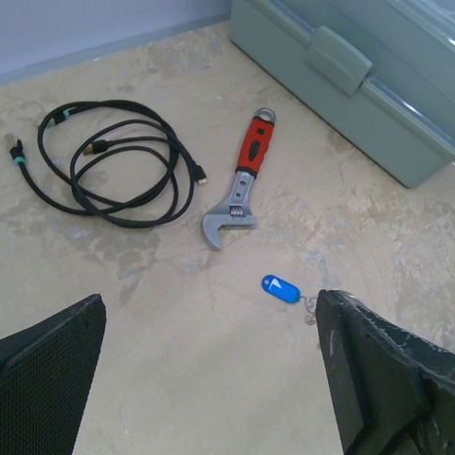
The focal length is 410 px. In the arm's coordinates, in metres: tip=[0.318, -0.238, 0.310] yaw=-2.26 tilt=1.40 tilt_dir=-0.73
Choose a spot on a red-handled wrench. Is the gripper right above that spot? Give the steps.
Red-handled wrench: pixel (230, 213)
Where the gripper would land: (157, 411)
Gap right in the image ≈ 0.065 m
Gap up in the image ≈ 0.227 m
Image right, in the arm's axes = (cos(yaw), sin(yaw)) = (cos(-2.26), sin(-2.26)) = (-0.636, -0.772)
Image up, in the arm's axes = (-sin(yaw), cos(yaw)) = (0.772, -0.636)
Move = gap right · image right + gap up · image up = 0.065 · (-0.636, -0.772) + 0.227 · (0.772, -0.636) = (0.134, -0.195) m
Target = tip + move = (0.318, -0.238) + (0.134, -0.195) = (0.452, -0.433) m
Length of the move = √(0.134² + (-0.195)²) = 0.237 m
Lined up (within 0.02 m)? 0.237 ≥ 0.02, so no
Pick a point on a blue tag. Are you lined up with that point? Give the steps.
Blue tag: pixel (278, 286)
Where the gripper would land: (157, 411)
Gap right in the image ≈ 0.127 m
Gap up in the image ≈ 0.141 m
Image right, in the arm's axes = (cos(yaw), sin(yaw)) = (cos(-2.26), sin(-2.26)) = (-0.636, -0.772)
Image up, in the arm's axes = (-sin(yaw), cos(yaw)) = (0.772, -0.636)
Move = gap right · image right + gap up · image up = 0.127 · (-0.636, -0.772) + 0.141 · (0.772, -0.636) = (0.028, -0.188) m
Target = tip + move = (0.318, -0.238) + (0.028, -0.188) = (0.346, -0.426) m
Length of the move = √(0.028² + (-0.188)²) = 0.190 m
Lined up (within 0.02 m)? 0.190 ≥ 0.02, so no
